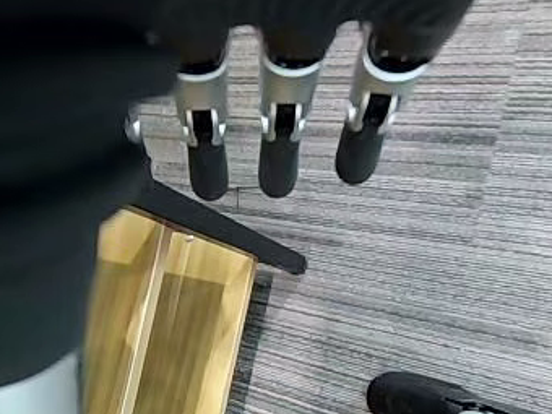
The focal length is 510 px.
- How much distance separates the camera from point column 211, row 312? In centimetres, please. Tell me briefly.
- The distance between the lens and point column 211, row 312 is 53.7 centimetres.
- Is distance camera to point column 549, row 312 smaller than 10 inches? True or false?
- false
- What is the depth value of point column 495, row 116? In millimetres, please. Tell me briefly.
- The range from the camera to point column 495, row 116 is 606 millimetres.
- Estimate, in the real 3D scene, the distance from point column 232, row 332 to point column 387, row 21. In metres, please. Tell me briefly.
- The Euclidean distance from point column 232, row 332 to point column 387, row 21 measures 0.483 metres.
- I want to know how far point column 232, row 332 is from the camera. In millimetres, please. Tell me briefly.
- The distance between the lens and point column 232, row 332 is 532 millimetres.
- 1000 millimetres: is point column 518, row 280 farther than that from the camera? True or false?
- false
